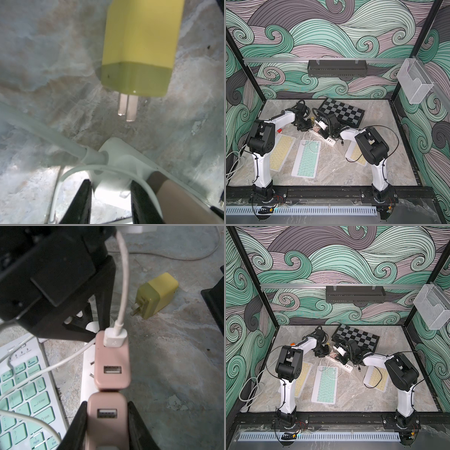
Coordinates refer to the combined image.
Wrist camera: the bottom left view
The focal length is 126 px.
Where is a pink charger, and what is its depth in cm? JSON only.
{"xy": [112, 368], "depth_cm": 8.8}
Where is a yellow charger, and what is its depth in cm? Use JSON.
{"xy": [156, 294], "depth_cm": 14.5}
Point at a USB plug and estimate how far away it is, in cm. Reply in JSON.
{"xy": [114, 339], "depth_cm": 8.6}
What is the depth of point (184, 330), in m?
0.166
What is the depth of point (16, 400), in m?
0.146
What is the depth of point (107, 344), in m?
0.091
